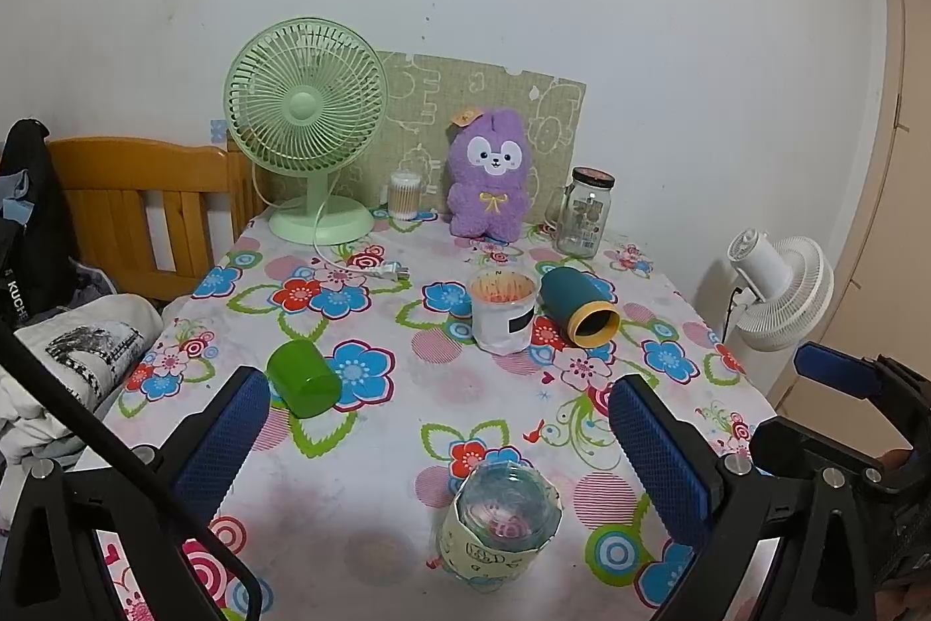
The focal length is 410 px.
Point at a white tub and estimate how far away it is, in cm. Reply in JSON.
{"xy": [500, 312], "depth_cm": 39.3}
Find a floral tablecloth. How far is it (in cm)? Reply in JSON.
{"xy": [367, 508], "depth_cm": 25.0}
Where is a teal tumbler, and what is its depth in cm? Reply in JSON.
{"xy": [579, 306], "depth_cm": 43.5}
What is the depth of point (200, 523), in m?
0.062
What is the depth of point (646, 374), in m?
0.410
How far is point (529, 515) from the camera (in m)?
0.191
